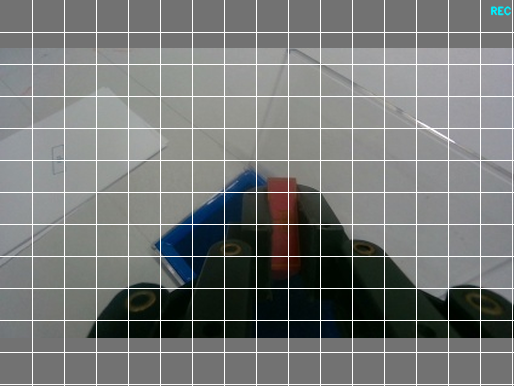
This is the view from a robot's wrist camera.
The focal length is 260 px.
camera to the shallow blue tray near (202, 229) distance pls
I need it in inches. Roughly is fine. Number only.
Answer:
7
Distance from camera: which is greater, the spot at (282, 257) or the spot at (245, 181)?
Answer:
spot at (245, 181)
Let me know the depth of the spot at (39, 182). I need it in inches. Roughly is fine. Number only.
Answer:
8
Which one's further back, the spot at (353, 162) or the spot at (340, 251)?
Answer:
spot at (353, 162)
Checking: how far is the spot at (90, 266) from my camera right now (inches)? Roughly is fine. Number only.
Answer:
7
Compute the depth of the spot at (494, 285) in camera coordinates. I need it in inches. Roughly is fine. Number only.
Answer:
7
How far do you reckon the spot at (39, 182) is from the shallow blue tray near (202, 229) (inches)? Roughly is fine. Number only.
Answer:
6
